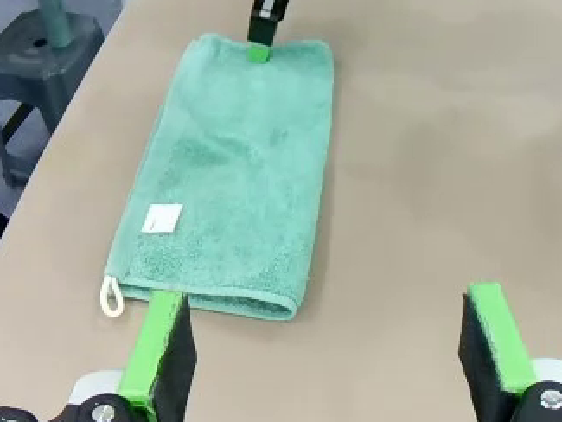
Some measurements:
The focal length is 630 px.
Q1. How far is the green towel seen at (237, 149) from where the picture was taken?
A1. 604 mm.

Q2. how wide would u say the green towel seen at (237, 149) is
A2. 169 mm.

